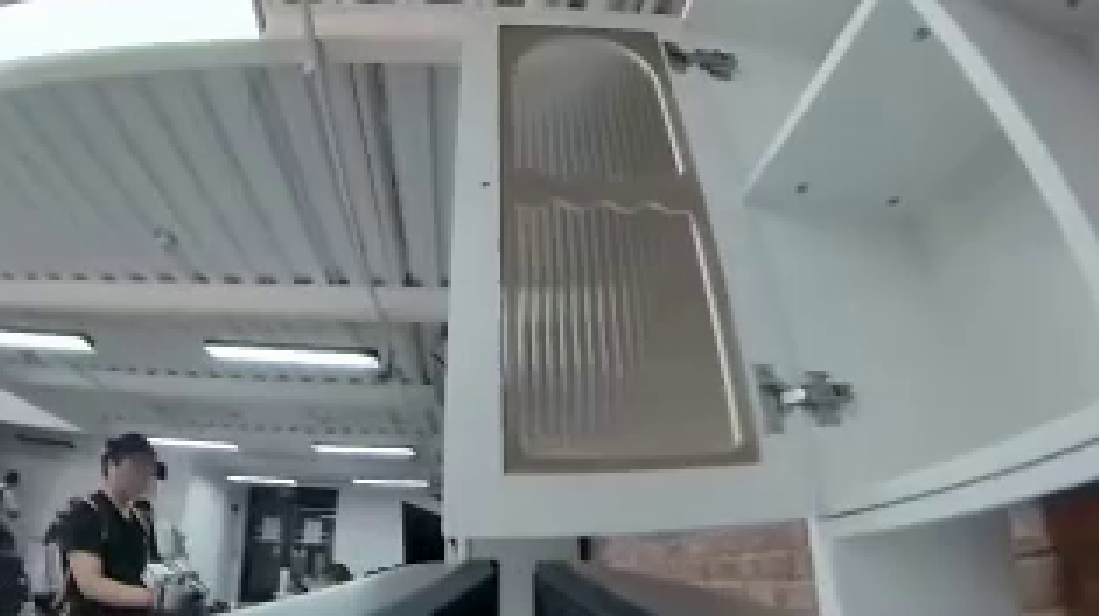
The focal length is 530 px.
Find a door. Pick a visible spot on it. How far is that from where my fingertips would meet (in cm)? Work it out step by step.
Where the fingertips would meet: pixel (472, 550), depth ≈ 10.7 cm
Door: pixel (614, 306), depth ≈ 45.6 cm
Ahead = object depth − fingertip depth = 45.6 − 10.7 = 34.9 cm
Right of the fingertips ≈ 10.2 cm
Down from the fingertips ≈ -5.0 cm
Total distance = √(ahead² + right² + down²) = √(34.9² + 10.2² + (-5.0)²) = 36.7 cm
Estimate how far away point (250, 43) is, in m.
1.519
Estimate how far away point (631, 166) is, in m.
0.535
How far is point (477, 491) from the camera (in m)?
0.375
